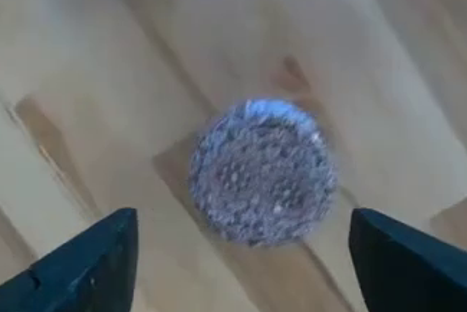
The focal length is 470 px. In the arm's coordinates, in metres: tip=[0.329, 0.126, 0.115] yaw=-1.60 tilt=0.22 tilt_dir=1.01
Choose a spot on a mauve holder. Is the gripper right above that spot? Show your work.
Mauve holder: pixel (263, 170)
Spot straight below the gripper: (273, 143)
Offset right in the picture ≈ -0.004 m
Offset up in the picture ≈ -0.011 m
Picture right, in the arm's axes = (cos(yaw), sin(yaw)) = (cos(-1.60), sin(-1.60)) = (-0.029, -1.000)
Picture up, in the arm's axes = (-sin(yaw), cos(yaw)) = (1.000, -0.029)
Move = offset right * picture right + offset up * picture up = -0.004 * (-0.029, -1.000) + (-0.011) * (1.000, -0.029) = (-0.011, 0.004) m
Goal = tip + move = (0.329, 0.126) + (-0.011, 0.004) = (0.318, 0.130) m
Distance to move = sqrt((-0.011)^2 + 0.004^2) = 0.012 m
Lined up (within 0.02 m)? 0.012 < 0.02, so yes
